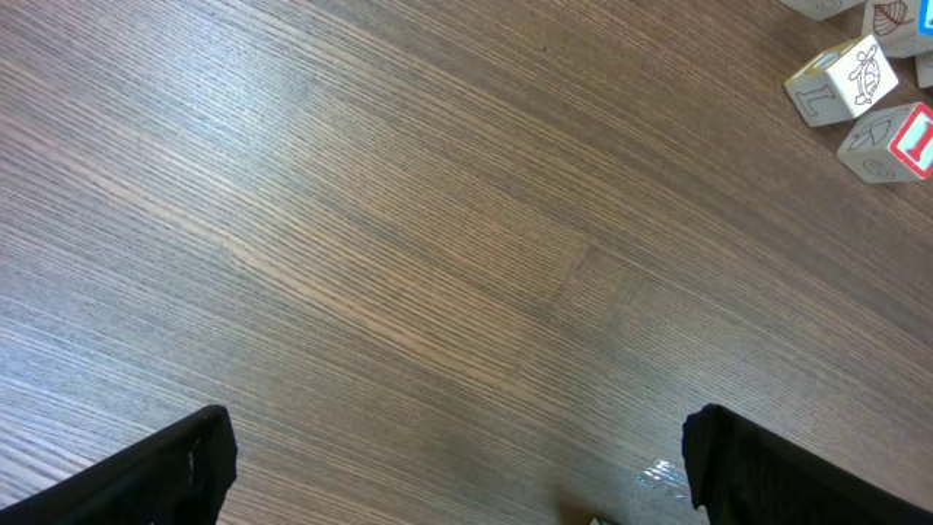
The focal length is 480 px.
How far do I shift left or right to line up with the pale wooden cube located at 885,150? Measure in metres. 0.221 m right
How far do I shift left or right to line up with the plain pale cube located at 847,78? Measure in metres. 0.192 m right
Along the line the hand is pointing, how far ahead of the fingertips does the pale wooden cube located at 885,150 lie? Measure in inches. 7.0 in
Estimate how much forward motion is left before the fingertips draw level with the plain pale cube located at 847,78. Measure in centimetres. 18.3 cm
